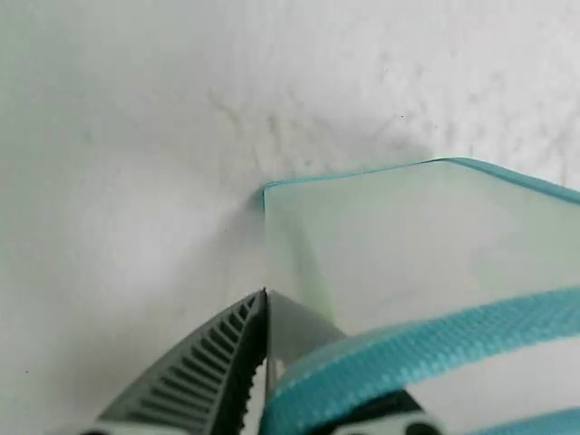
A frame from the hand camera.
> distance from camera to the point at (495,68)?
approx. 0.256 meters
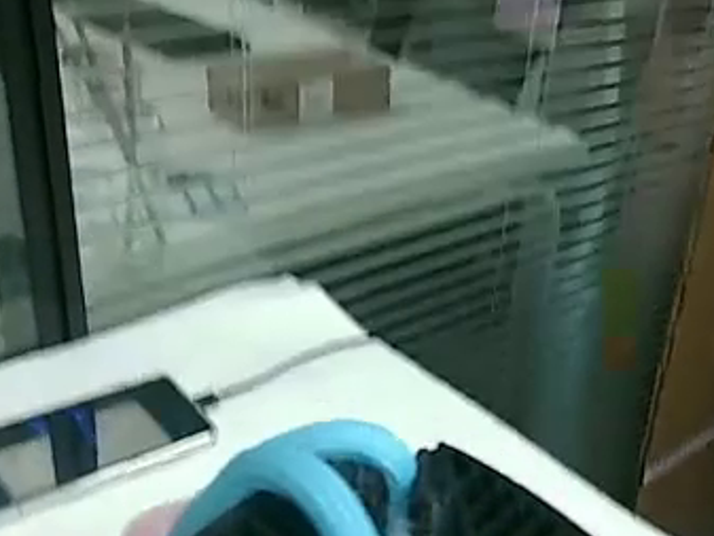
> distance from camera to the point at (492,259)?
approx. 0.975 meters
